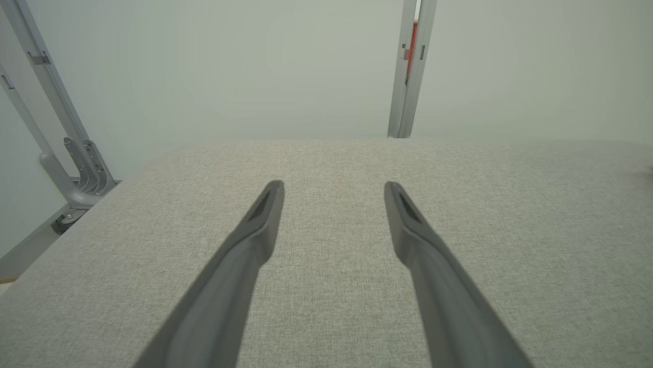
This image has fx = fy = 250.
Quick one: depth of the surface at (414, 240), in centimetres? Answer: 7.9
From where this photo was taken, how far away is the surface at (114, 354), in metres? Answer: 0.167
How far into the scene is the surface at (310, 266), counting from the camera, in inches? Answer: 8.9
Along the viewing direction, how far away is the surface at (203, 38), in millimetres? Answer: 632
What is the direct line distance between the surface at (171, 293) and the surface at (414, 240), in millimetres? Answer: 219
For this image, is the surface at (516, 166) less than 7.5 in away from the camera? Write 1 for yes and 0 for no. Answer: 0
